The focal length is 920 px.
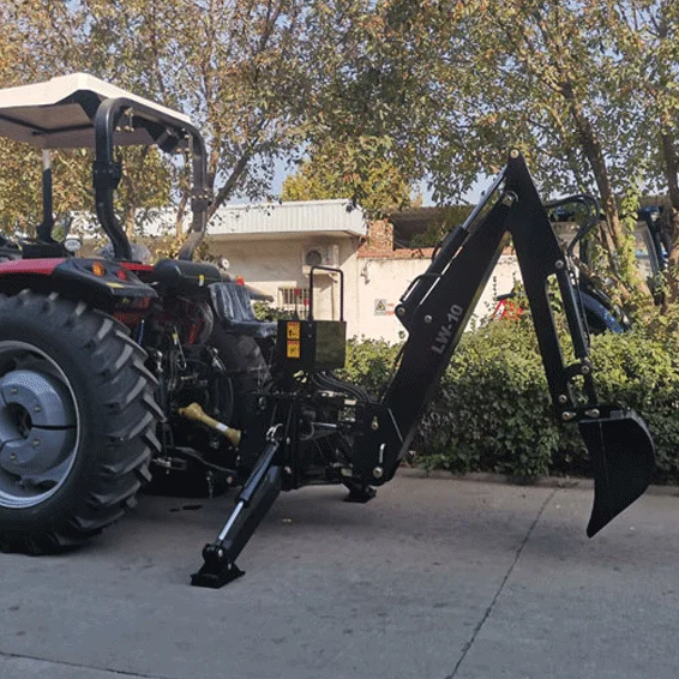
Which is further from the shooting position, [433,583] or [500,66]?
[500,66]

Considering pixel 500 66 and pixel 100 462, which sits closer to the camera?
pixel 100 462

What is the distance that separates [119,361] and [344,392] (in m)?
1.30

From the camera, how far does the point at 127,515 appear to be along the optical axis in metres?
5.89

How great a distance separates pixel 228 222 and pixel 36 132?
12.4 m

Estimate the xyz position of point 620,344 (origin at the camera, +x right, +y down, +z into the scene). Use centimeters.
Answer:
(211, 4, 692)

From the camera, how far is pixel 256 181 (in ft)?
32.5

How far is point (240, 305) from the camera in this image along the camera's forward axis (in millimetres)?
5855

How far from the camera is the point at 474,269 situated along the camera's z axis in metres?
4.95

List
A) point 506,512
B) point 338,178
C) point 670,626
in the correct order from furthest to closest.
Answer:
1. point 338,178
2. point 506,512
3. point 670,626

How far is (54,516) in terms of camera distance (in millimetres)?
4856

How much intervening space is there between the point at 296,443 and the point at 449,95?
4178 millimetres

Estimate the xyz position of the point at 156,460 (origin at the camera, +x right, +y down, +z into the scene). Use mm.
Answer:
(-1076, 709, 5425)

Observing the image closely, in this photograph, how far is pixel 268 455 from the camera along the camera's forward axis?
499 centimetres

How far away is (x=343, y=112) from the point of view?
7.98 meters

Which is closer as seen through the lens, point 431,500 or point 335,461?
point 335,461

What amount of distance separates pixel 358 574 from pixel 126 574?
3.87ft

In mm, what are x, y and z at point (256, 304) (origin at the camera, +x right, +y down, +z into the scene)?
(-844, -358, 9338)

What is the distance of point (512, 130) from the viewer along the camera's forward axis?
25.8 ft

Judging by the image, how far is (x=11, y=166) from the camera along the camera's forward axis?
959 centimetres

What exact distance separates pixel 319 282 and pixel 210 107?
1128 centimetres

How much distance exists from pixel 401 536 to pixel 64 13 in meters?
6.34

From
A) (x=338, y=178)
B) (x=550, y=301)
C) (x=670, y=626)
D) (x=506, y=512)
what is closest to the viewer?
(x=670, y=626)
